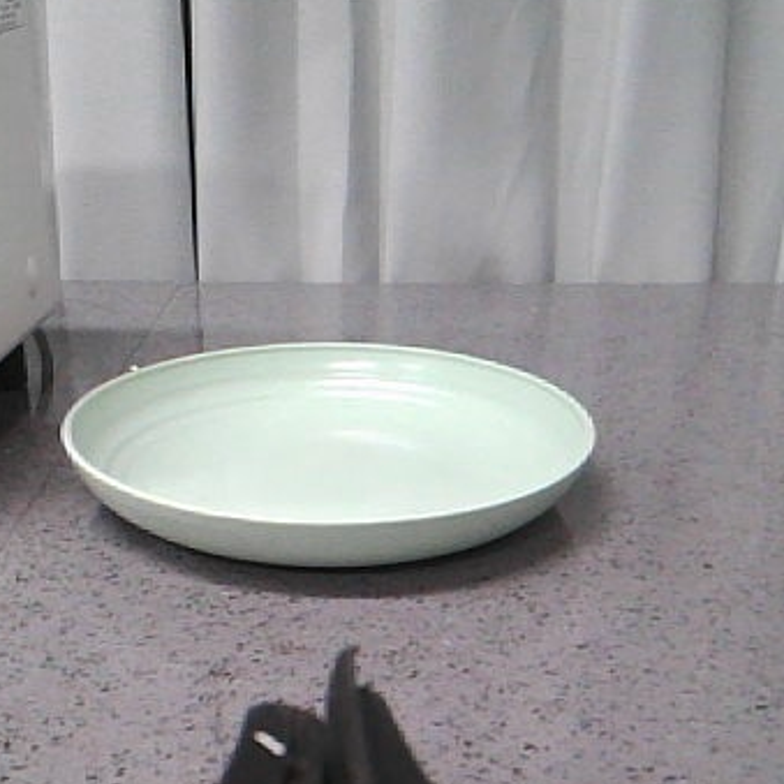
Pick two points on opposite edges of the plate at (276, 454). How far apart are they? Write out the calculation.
Actual size ≈ 18.7 cm
Opposite edges: (70, 455), (588, 455)
Apparent size = 588 - 70 = 518 px
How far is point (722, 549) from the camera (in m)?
0.386
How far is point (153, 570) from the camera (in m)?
0.374
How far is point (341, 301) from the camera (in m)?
0.718
